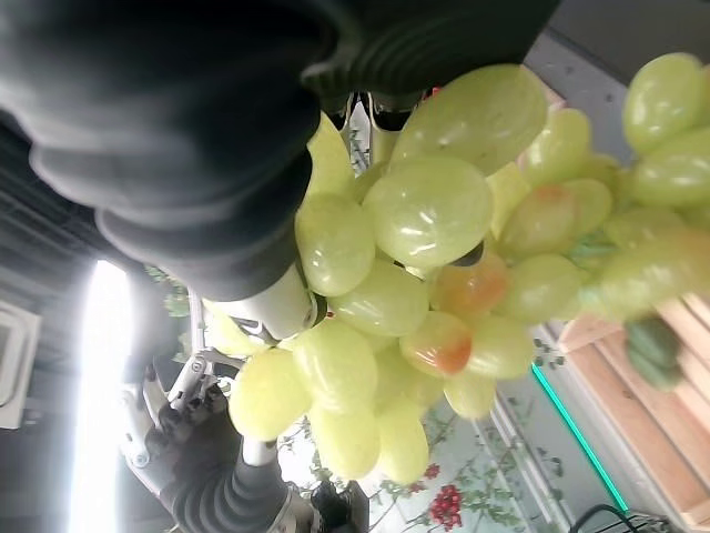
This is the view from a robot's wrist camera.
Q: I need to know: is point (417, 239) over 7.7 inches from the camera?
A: no
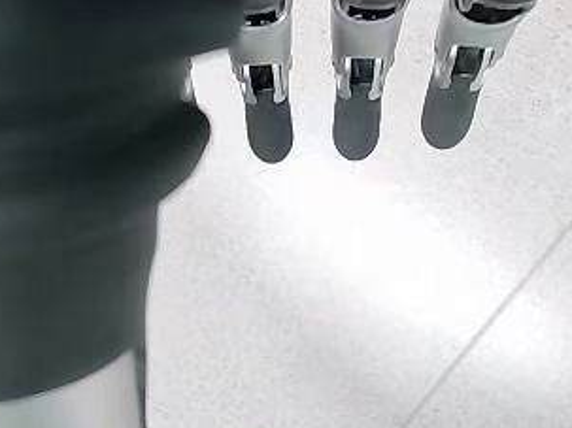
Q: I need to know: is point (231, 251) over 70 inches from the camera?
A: no
